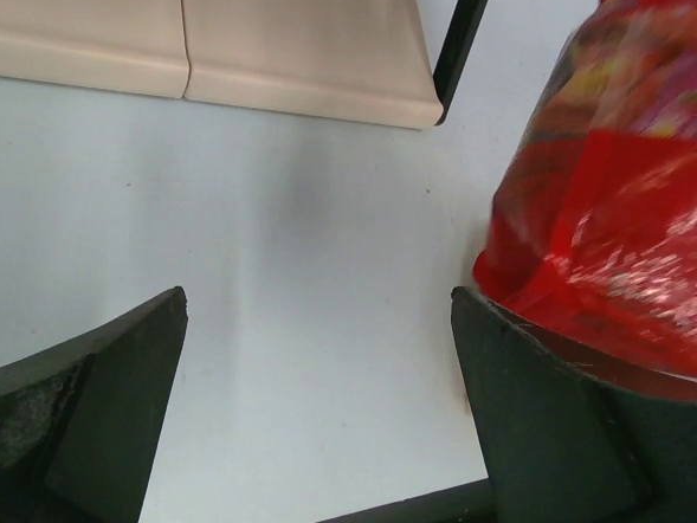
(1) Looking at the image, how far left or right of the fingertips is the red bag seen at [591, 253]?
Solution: right by 8.9 cm
